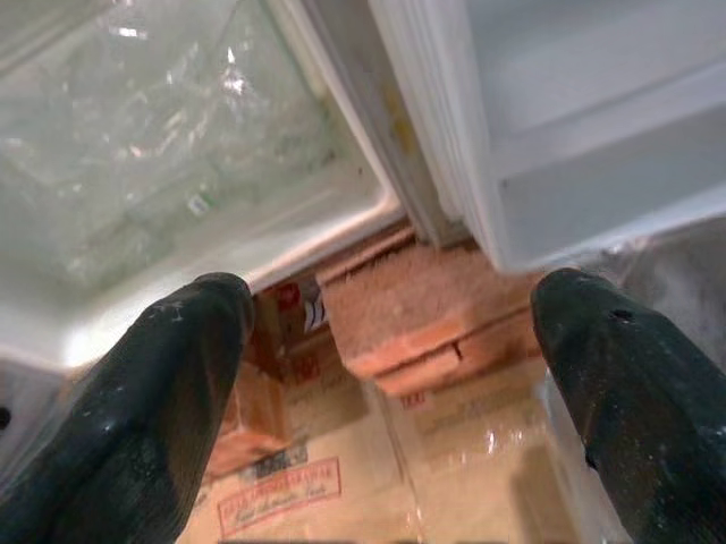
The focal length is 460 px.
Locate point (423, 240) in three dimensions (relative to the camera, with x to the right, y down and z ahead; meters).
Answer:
(0.055, -0.032, 0.435)

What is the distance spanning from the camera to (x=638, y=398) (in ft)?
0.203

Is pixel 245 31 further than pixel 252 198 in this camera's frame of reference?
No

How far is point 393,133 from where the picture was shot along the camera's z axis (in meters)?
0.305

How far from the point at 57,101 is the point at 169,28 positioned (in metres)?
0.110

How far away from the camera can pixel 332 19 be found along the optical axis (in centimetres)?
23.6

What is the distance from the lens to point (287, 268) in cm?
47.3

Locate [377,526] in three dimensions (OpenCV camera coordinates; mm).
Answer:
(13, 305, 550)

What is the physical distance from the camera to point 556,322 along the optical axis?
8.4cm

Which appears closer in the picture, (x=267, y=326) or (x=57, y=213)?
(x=57, y=213)

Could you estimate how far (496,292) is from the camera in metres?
0.421

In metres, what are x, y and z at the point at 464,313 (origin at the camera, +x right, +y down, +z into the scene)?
(0.094, 0.037, 0.434)

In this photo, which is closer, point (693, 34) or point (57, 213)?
point (693, 34)

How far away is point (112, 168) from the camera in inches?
16.54

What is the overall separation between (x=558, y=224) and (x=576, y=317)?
23.3 cm

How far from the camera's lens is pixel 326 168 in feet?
1.609

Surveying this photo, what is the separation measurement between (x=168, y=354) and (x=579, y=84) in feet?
0.999

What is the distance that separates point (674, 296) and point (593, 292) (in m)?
0.576

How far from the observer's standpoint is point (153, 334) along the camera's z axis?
0.219 ft

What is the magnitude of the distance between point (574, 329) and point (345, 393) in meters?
0.587

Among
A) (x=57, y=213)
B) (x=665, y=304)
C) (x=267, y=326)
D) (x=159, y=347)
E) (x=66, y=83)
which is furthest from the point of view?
(x=267, y=326)

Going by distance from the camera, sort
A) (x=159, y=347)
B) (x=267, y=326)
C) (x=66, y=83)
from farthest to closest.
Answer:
(x=267, y=326), (x=66, y=83), (x=159, y=347)

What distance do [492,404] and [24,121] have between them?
0.557m
